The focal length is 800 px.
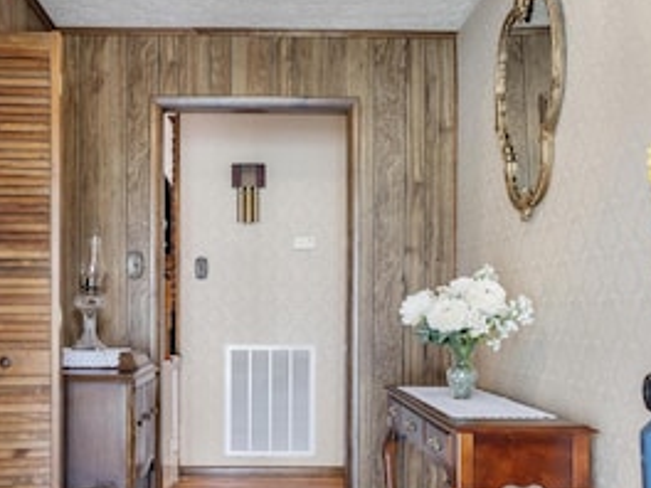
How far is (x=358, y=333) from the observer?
407 cm

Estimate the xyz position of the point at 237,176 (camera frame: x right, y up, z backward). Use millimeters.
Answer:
(-548, 411, -4947)

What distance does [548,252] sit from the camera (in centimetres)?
285

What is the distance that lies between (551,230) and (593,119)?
0.48 m

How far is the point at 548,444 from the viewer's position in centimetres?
234

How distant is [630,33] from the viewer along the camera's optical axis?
87.9 inches

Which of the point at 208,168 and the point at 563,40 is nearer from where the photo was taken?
the point at 563,40

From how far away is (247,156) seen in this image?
16.4ft

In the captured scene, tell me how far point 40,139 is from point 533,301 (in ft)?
6.20

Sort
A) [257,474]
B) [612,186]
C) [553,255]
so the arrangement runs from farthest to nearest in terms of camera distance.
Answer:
[257,474] → [553,255] → [612,186]

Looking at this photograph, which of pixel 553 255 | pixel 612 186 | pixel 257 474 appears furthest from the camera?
pixel 257 474

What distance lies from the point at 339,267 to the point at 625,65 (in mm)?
2927

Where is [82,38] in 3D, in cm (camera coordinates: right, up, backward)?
(-123, 103, -403)

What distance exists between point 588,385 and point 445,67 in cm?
217

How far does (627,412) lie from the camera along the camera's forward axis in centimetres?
220

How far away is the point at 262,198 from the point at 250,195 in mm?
83

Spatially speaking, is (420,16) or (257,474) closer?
(420,16)

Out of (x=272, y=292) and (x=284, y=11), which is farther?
(x=272, y=292)

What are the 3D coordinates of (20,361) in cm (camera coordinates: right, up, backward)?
(-110, -42, -281)

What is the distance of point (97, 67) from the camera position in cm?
404

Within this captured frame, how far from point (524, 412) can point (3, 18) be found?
2.51 meters

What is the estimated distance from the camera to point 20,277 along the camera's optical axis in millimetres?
2849

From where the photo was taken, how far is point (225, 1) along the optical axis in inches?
144
